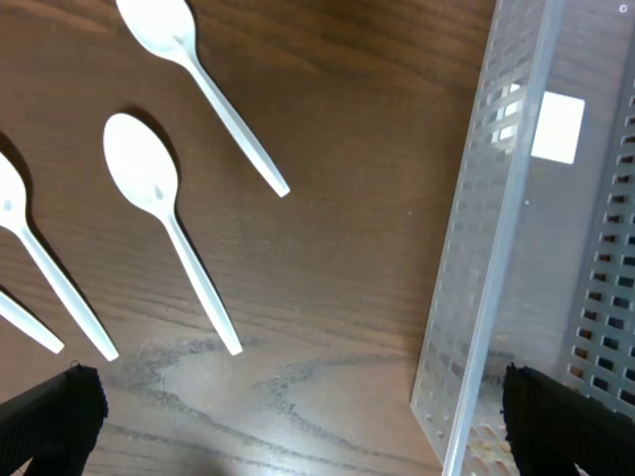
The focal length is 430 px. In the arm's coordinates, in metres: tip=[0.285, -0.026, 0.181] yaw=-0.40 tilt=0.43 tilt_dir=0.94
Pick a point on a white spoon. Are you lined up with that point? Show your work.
White spoon: pixel (169, 41)
Going straight down, the gripper lands at: (265, 277)
Error right in the image ≈ -0.060 m
Error up in the image ≈ 0.147 m
Image right, in the arm's axes = (cos(yaw), sin(yaw)) = (cos(-0.40), sin(-0.40)) = (0.921, -0.389)
Image up, in the arm's axes = (-sin(yaw), cos(yaw)) = (0.389, 0.921)
Move = error right * image right + error up * image up = -0.060 * (0.921, -0.389) + 0.147 * (0.389, 0.921) = (0.002, 0.159) m
Goal = tip + move = (0.285, -0.026) + (0.002, 0.159) = (0.287, 0.133) m
Length of the move = sqrt(0.002^2 + 0.159^2) = 0.159 m
Lined up (within 0.02 m)? 0.159 >= 0.02, so no
